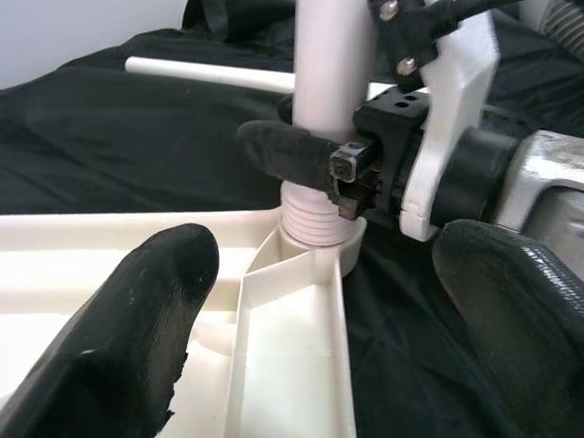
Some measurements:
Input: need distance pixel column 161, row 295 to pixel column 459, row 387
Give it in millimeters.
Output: 186 millimeters or so.
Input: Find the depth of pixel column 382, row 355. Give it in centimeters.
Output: That's 21.1 centimeters.
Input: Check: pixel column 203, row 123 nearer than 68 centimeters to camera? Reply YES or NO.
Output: YES.
